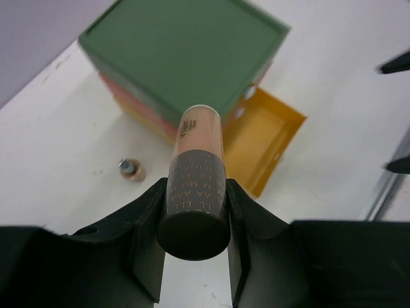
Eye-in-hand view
Does point (x=244, y=99) lie farther from the camera than the tube at (x=199, y=154)?
Answer:
yep
i need the depth for point (x=234, y=195)
Answer:
4 in
Let me know how far beyond point (x=188, y=175) point (x=66, y=192) sits along the viewing direction.
Answer:
14 in
Say how much deeper point (x=365, y=162) sits than point (x=100, y=34).
Answer:
9 in
Estimate how far point (x=365, y=162) lies from the tube at (x=199, y=154) in the physical scene.
Answer:
20 in
is point (x=70, y=57) further away than 50 in from cam
Answer:
nope
